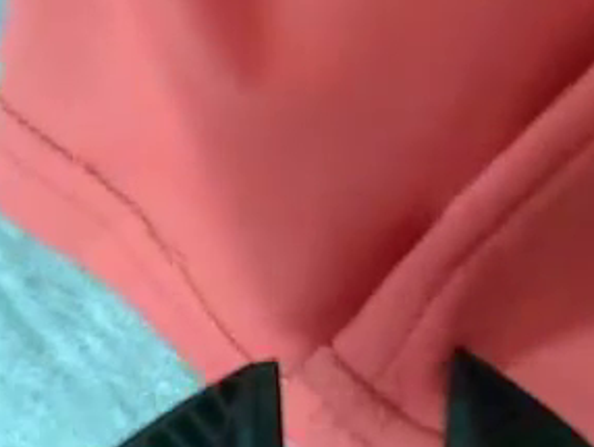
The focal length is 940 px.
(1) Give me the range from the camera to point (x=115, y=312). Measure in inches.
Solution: 7.0
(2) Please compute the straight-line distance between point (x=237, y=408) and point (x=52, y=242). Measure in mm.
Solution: 69
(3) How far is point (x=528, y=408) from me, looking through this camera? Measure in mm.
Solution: 112
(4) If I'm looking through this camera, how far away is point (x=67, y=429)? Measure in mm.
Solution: 186
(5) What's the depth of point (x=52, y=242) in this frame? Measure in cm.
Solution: 17.3
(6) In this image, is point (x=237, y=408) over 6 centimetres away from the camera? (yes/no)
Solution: yes
